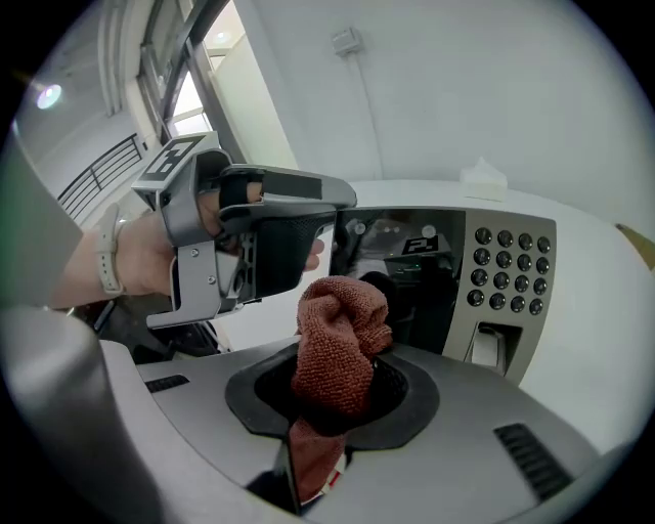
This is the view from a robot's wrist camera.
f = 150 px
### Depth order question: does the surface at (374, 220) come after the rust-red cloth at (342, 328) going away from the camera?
Yes.

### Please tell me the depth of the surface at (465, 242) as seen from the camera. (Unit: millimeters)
The depth is 70 millimeters.

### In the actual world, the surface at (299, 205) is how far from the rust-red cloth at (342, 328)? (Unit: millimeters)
83 millimeters or so.

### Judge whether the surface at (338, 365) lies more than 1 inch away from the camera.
Yes.

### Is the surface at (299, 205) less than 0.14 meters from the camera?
Yes.

